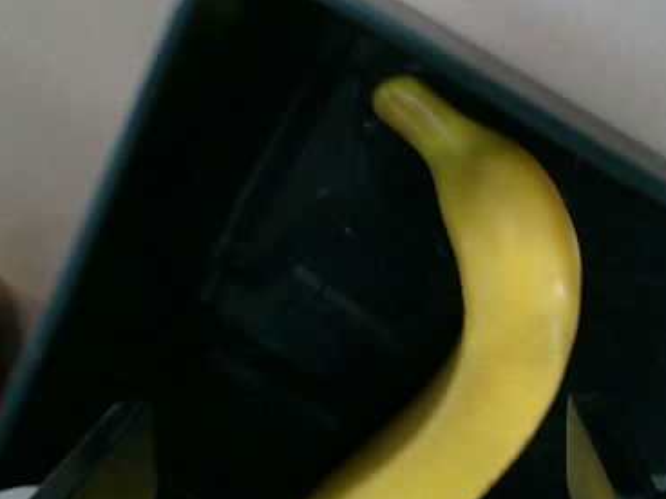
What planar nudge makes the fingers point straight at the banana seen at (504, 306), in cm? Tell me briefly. Go 3.8 cm right and 1.1 cm up.
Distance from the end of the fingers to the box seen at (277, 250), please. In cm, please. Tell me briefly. I estimate 10.2 cm.
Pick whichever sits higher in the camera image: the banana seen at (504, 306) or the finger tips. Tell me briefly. The banana seen at (504, 306) is higher in the camera image.
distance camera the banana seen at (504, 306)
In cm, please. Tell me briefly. 20.9 cm.
